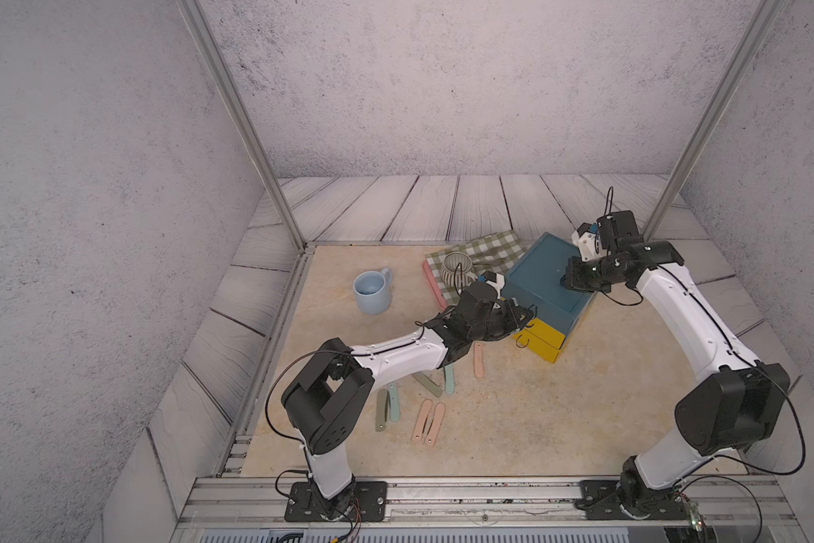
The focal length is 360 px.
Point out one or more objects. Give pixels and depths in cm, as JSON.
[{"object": "aluminium base rail", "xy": [744, 501], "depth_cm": 76.0}, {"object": "teal drawer cabinet box", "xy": [541, 271], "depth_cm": 86.8}, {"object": "sage green folding knife", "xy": [383, 395], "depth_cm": 89.2}]
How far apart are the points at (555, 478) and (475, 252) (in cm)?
67.1
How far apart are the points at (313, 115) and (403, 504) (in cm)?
94.6
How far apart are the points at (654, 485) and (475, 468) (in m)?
0.349
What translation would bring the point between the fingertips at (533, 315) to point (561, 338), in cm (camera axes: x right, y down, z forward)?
7.0, 5.5, 1.8
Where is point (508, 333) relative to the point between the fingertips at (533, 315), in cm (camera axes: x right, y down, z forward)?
-6.9, 2.7, -7.2
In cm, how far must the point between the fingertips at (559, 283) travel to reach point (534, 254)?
10.4
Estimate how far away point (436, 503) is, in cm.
75.5
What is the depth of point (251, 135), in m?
0.948
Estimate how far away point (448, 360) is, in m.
0.657
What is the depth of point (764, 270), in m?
0.791
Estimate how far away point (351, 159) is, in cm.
103.8
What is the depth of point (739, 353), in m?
0.458
